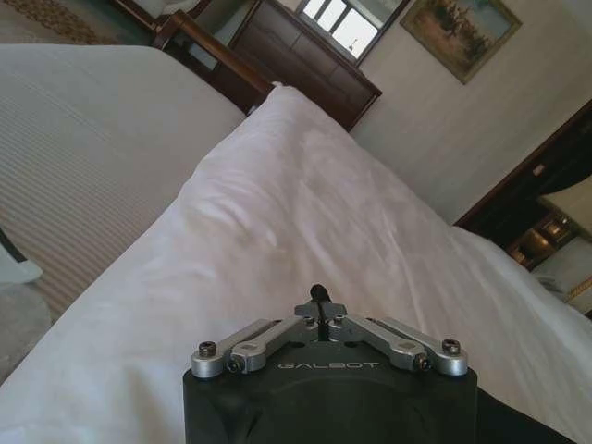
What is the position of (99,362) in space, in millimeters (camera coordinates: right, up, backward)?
(-108, -73, -196)

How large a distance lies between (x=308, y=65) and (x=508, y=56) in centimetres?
176.5

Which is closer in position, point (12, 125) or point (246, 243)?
point (246, 243)

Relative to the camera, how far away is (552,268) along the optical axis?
249.2 cm

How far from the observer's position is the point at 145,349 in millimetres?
209

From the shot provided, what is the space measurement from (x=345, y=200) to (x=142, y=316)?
0.540 metres

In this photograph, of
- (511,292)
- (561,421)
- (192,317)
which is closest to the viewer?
(192,317)

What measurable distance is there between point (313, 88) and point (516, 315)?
7.771 feet

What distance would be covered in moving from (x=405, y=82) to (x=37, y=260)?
3.368 m

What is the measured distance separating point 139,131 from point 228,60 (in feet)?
2.691

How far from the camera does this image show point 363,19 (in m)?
3.013

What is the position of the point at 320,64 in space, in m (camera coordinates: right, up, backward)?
(0.168, 1.239, -2.767)

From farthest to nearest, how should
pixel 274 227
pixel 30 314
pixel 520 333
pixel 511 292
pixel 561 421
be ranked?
pixel 511 292 > pixel 520 333 > pixel 561 421 > pixel 274 227 > pixel 30 314

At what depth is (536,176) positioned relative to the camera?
11.049ft

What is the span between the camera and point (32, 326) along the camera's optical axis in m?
0.291

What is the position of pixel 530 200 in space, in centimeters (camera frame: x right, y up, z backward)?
(218.4, 25.3, -341.5)

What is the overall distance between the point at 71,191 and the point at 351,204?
468mm

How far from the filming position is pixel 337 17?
9.872 ft

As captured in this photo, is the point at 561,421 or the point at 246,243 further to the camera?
the point at 561,421

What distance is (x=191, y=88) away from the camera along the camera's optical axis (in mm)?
1214

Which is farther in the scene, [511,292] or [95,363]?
[511,292]

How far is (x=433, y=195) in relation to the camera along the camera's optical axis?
3660mm

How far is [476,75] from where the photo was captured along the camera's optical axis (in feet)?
10.423
